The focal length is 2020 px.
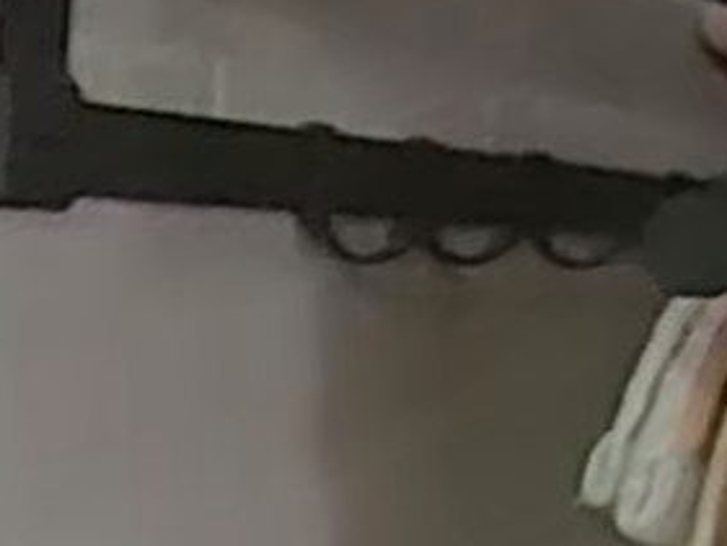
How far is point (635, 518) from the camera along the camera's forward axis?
42.6 cm

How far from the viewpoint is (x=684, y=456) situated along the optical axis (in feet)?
1.415

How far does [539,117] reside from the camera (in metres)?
0.577

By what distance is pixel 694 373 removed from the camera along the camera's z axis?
0.423 metres

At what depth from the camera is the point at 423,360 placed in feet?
2.483

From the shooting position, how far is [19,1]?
1.319 ft

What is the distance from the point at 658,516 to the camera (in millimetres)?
428

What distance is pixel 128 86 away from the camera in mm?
468

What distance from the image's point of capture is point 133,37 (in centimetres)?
46.0
